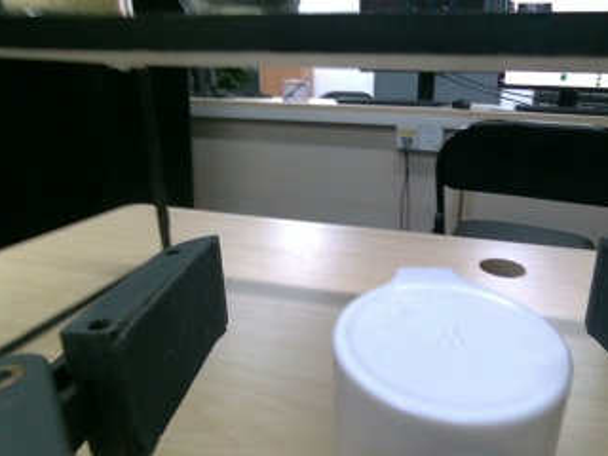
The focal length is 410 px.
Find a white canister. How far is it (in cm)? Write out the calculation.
Pixel: (453, 365)
Edges: (335, 361), (570, 361)
Span in the image = 570 − 335 = 235 px
Physical span ≈ 5.5 cm
Depth = focal length × physical span / span in the image = 410 × 5.5 / 235 = 9.6 cm
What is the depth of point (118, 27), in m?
0.180
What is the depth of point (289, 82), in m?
1.714
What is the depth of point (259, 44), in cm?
17.0
